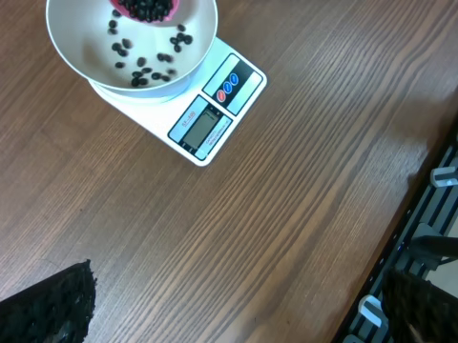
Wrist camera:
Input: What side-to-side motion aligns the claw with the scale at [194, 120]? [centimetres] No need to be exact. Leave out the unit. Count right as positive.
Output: -6
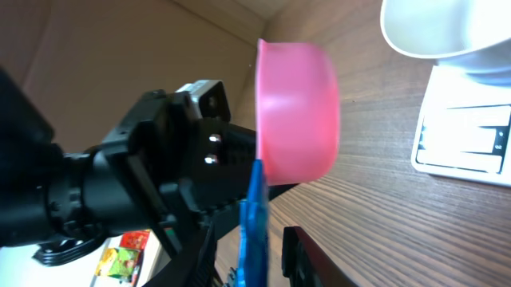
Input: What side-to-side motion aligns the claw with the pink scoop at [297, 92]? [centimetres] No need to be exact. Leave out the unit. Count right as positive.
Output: 2
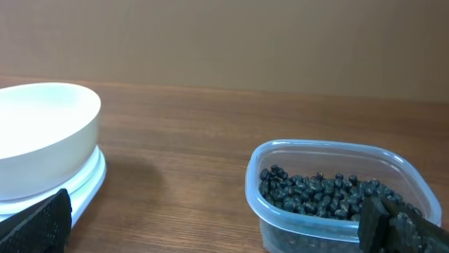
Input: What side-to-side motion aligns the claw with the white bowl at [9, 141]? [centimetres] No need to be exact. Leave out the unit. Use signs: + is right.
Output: -26
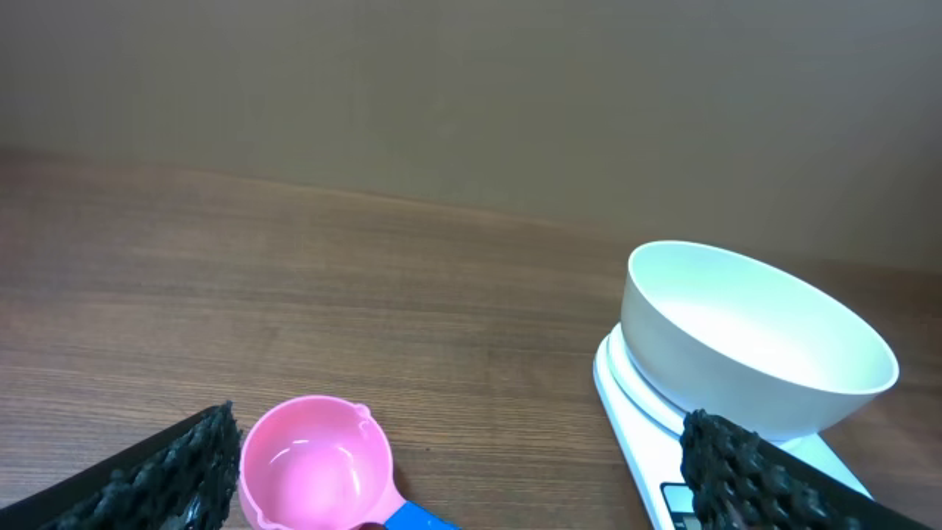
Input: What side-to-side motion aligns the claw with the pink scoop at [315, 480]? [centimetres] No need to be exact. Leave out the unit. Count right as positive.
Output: -8
